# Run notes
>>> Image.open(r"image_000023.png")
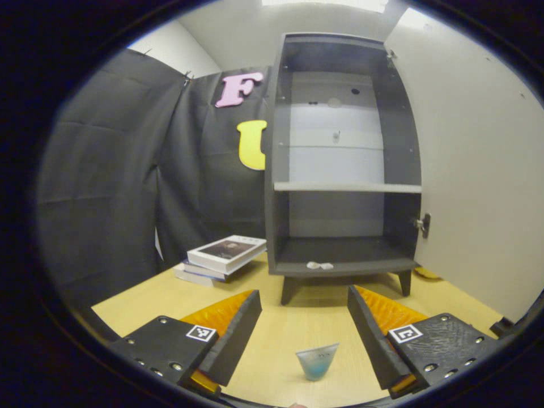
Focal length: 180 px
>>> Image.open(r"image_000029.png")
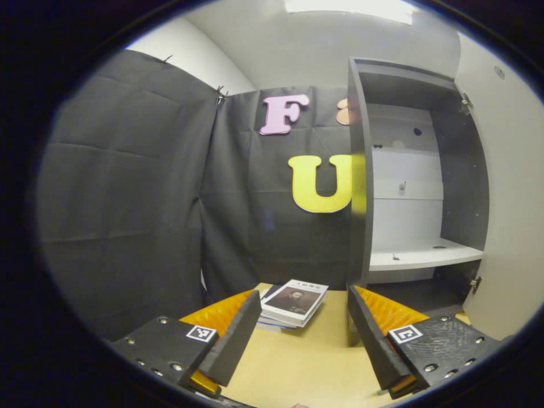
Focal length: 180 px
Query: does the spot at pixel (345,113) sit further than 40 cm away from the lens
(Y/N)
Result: Y
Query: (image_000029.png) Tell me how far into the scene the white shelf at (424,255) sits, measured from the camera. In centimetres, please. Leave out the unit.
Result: 34.3
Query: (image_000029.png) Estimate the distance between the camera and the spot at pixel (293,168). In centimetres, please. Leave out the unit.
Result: 95.1
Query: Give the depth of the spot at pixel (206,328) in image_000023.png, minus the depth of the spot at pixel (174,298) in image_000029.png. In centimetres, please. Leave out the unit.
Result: -68.5
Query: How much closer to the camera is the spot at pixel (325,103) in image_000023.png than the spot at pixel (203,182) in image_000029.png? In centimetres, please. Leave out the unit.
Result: 42.9
